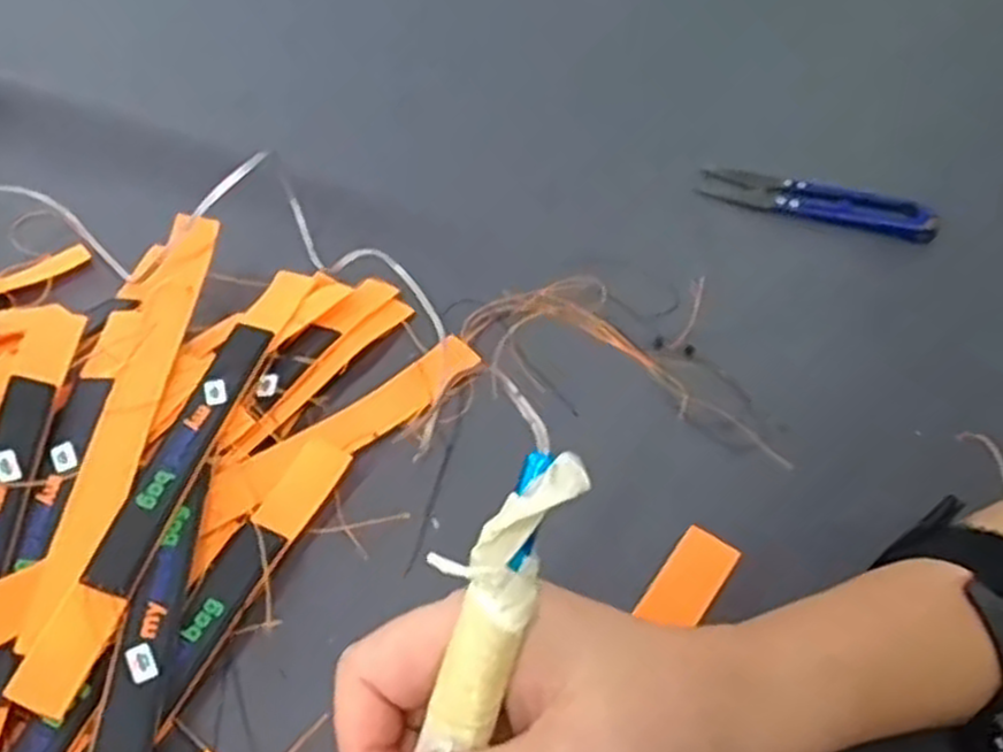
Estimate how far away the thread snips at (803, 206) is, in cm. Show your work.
Endpoints: (699, 179), (939, 226)
Real size ≈ 12.7 cm
Size in pixels = √((939 - 699)² + (226 - 179)²) = 245 px
Focal length ≈ 920 px
Depth = focal length × real size / size in pixels = 920 × 12.7 / 245 = 47.7 cm
